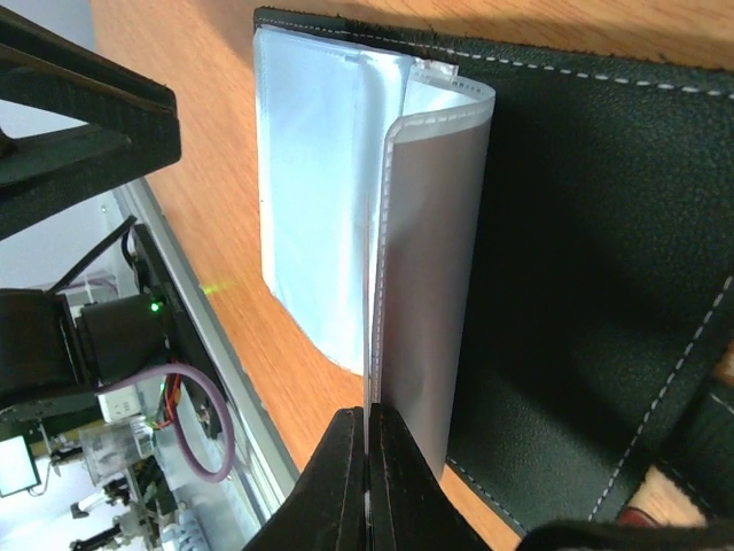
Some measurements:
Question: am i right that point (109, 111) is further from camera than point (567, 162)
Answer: yes

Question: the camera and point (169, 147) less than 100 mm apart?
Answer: no

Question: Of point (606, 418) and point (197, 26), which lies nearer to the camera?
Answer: point (606, 418)

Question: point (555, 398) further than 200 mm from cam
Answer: no

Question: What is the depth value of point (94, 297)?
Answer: about 651 mm

